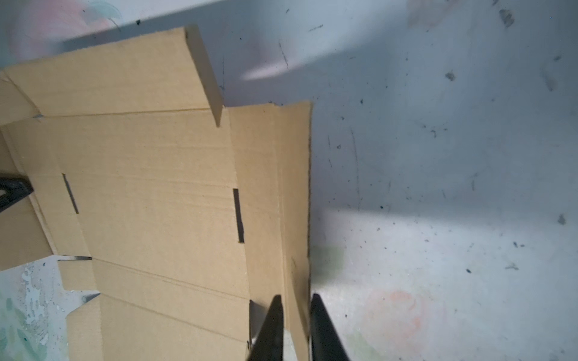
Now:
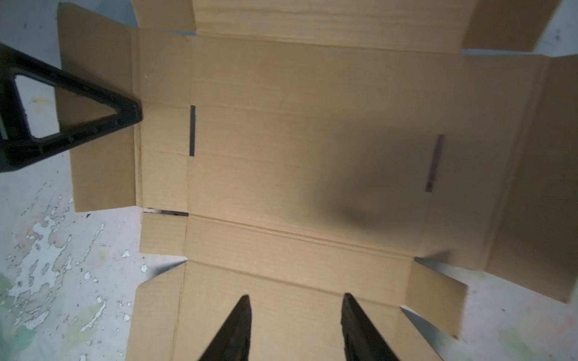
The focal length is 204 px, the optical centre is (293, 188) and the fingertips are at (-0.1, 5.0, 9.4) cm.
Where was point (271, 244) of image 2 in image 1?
[145, 283]
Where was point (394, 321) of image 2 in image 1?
[244, 353]
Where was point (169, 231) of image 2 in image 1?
[81, 273]
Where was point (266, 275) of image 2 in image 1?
[150, 308]
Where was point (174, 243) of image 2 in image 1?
[87, 281]
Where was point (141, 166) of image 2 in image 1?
[47, 225]
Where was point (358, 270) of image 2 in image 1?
[209, 308]
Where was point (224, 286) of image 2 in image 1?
[124, 315]
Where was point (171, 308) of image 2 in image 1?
[98, 331]
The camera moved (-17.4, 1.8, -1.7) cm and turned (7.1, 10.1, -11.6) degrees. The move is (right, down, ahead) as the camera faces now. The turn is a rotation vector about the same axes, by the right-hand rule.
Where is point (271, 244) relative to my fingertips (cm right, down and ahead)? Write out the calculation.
In image 1: (145, 283)
Lens distortion: small
With the camera's turn undone = (145, 283) rotated by (-7.1, -10.1, 11.6) degrees = (43, 292)
Disparity in x = 43 − 271 = -228 px
Pixels from centre = 43 − 293 = -250 px
Depth = (focal length × move right − pixels from centre × move ahead) ÷ disparity = (204 × (-17.4) − (-250) × (-1.7)) ÷ (-228) = (-3549.6 − 425) ÷ (-228) = -3974.6 ÷ (-228) = 17.4 cm
Right of the camera ≈ -1.9 cm
Down from the camera ≈ 4.5 cm
Offset = (right, down, depth) − fingertips = (-1.9, 4.5, 17.4) − (-0.1, 5.0, 9.4) = (-1.8, -0.5, 8.0) cm
Would closing now pinch that exact spot? no
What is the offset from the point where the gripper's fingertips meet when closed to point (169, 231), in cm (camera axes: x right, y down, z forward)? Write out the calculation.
In image 1: (81, 273)
Lens distortion: small
With the camera's turn undone = (81, 273) rotated by (-7.1, -10.1, 11.6) degrees = (-51, 267)
Disparity in x = -51 − 169 = -220 px
Pixels from centre = -51 − 293 = -344 px
Depth = (focal length × move right − pixels from centre × move ahead) ÷ disparity = (204 × (-17.4) − (-344) × (-1.7)) ÷ (-220) = (-3549.6 − 584.8) ÷ (-220) = -4134.4 ÷ (-220) = 18.8 cm
Right of the camera ≈ -11.5 cm
Down from the camera ≈ 3.7 cm
Offset = (right, down, depth) − fingertips = (-11.5, 3.7, 18.8) − (-0.1, 5.0, 9.4) = (-11.4, -1.3, 9.4) cm
Would closing now pinch that exact spot? no
